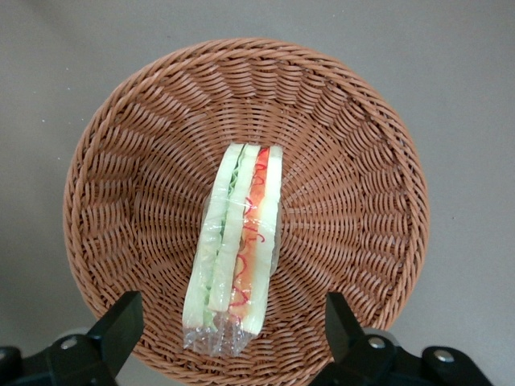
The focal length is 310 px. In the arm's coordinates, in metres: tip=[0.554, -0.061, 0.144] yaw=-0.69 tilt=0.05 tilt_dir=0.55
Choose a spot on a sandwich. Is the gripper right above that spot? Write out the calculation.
Sandwich: at (237, 245)
Where the gripper would land: (239, 274)
Error right in the image ≈ -0.001 m
Error up in the image ≈ 0.015 m
Image right, in the arm's axes = (cos(yaw), sin(yaw)) = (cos(-0.69), sin(-0.69)) = (0.771, -0.637)
Image up, in the arm's axes = (-sin(yaw), cos(yaw)) = (0.637, 0.771)
Move = error right * image right + error up * image up = -0.001 * (0.771, -0.637) + 0.015 * (0.637, 0.771) = (0.009, 0.012) m
New position = tip + move = (0.554, -0.061) + (0.009, 0.012) = (0.563, -0.049) m
Length of the move = sqrt(0.009^2 + 0.012^2) = 0.015 m
Lined up (within 0.02 m)? 0.015 < 0.02, so yes
